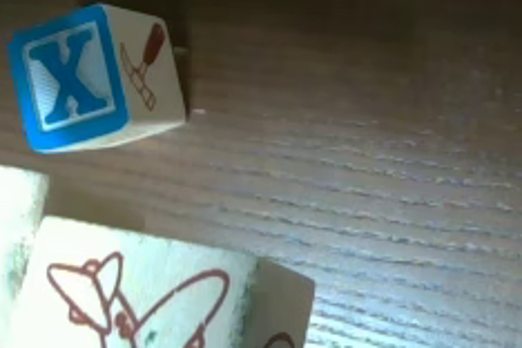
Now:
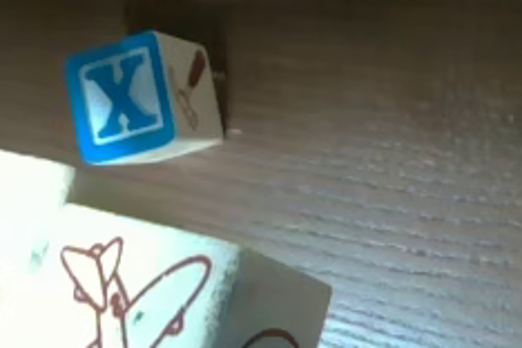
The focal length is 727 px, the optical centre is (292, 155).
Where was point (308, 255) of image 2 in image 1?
[281, 244]
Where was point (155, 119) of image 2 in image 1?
[106, 101]
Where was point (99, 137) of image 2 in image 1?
[46, 122]
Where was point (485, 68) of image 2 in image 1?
[469, 37]
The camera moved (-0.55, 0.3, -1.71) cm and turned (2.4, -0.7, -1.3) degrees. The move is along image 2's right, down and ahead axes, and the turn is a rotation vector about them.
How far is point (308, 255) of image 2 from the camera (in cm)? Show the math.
In image 1: (281, 244)
Lens distortion: small
With the camera's turn undone = (281, 244) rotated by (-2.4, 0.7, 1.3) degrees = (287, 275)
Disparity in x = 287 - 308 = -21 px
Pixels from centre = 287 - 292 = -5 px
Depth = (focal length · move right - pixels from centre · move ahead) / disparity = (727 · (-0.55) - (-5) · (-1.71)) / (-21) = (-399.85 - 8.55) / (-21) = -408.4 / (-21) = 19.4 cm
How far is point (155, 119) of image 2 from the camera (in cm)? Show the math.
In image 1: (106, 101)
Lens distortion: small
With the camera's turn undone = (106, 101) rotated by (-2.4, 0.7, 1.3) degrees = (117, 128)
Disparity in x = 117 - 155 = -38 px
Pixels from centre = 117 - 292 = -175 px
Depth = (focal length · move right - pixels from centre · move ahead) / disparity = (727 · (-0.55) - (-175) · (-1.71)) / (-38) = (-399.85 - 299.25) / (-38) = -699.1 / (-38) = 18.4 cm
